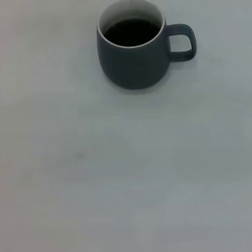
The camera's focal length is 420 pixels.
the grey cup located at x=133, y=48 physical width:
10 cm
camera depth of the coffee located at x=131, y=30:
57 cm
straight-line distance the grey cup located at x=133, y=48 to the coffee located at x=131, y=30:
8 cm
